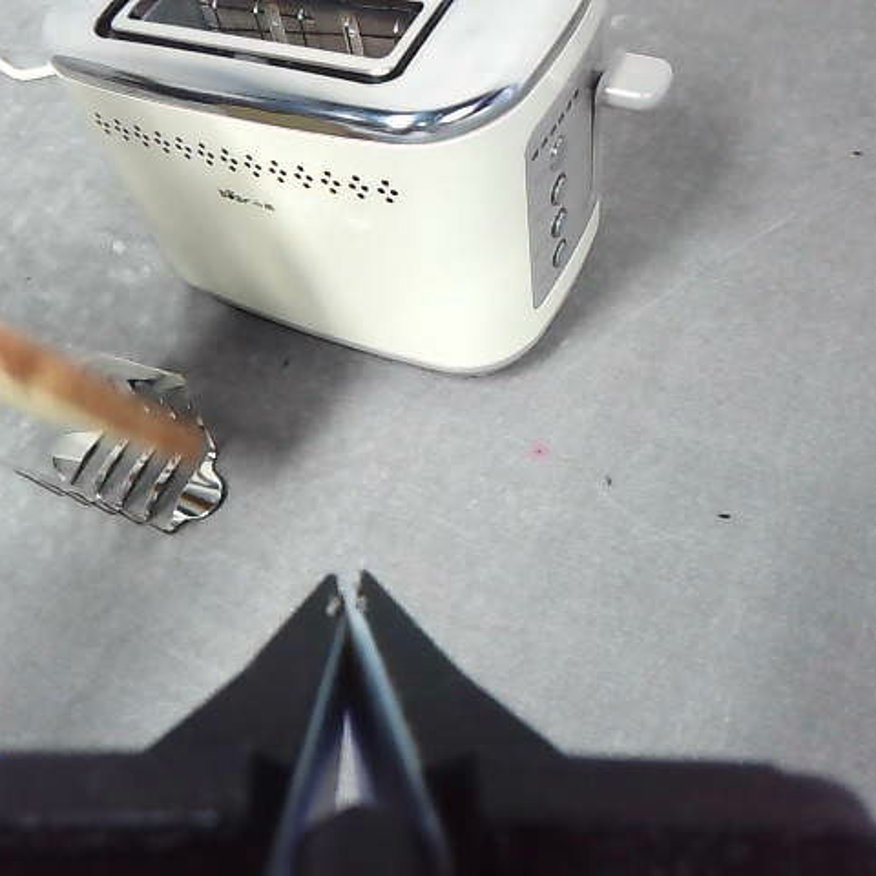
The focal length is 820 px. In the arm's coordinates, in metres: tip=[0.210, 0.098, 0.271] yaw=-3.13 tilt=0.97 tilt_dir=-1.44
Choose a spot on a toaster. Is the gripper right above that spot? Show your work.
Toaster: pixel (334, 183)
Going straight down, the gripper lands at: (457, 862)
Error right in the picture ≈ -0.025 m
Error up in the picture ≈ 0.234 m
Picture right, in the arm's axes = (cos(yaw), sin(yaw)) = (cos(-3.13), sin(-3.13)) = (-1.000, -0.012)
Picture up, in the arm's axes = (-sin(yaw), cos(yaw)) = (0.012, -1.000)
Move = error right × picture right + error up × picture up = -0.025 × (-1.000, -0.012) + 0.234 × (0.012, -1.000) = (0.028, -0.234) m
Goal = tip + move = (0.210, 0.098) + (0.028, -0.234) = (0.238, -0.136) m
Distance to move = √(0.028² + (-0.234)²) = 0.236 m
Lined up (within 0.02 m)? 0.236 ≥ 0.02, so no
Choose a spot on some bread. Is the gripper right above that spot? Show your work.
Bread: pixel (44, 375)
Going straight down, the gripper lands at: (457, 862)
Error right in the picture ≈ -0.131 m
Error up in the picture ≈ 0.143 m
Picture right, in the arm's axes = (cos(yaw), sin(yaw)) = (cos(-3.13), sin(-3.13)) = (-1.000, -0.012)
Picture up, in the arm's axes = (-sin(yaw), cos(yaw)) = (0.012, -1.000)
Move = error right × picture right + error up × picture up = -0.131 × (-1.000, -0.012) + 0.143 × (0.012, -1.000) = (0.133, -0.141) m
Goal = tip + move = (0.210, 0.098) + (0.133, -0.141) = (0.343, -0.043) m
Distance to move = √(0.133² + (-0.141)²) = 0.194 m
Lined up (within 0.02 m)? 0.194 ≥ 0.02, so no
